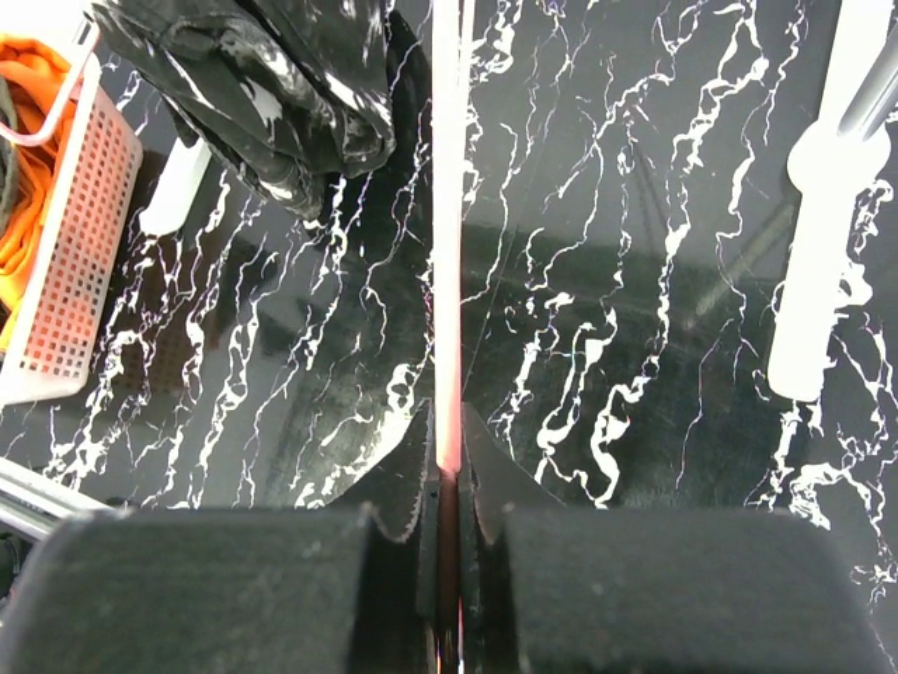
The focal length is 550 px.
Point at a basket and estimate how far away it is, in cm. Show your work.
Pixel: (54, 333)
Opposite edges: (37, 399), (116, 110)
Apparent span = sqrt((116 - 37)**2 + (399 - 110)**2) = 300 px
Real span ~ 28.2 cm
Depth = focal length * real span / apparent span = 550 * 28.2 / 300 = 51.7 cm
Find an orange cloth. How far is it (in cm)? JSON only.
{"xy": [32, 69], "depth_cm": 47.8}
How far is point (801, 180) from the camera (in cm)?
41.0
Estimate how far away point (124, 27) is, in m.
0.274
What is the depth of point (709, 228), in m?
0.428
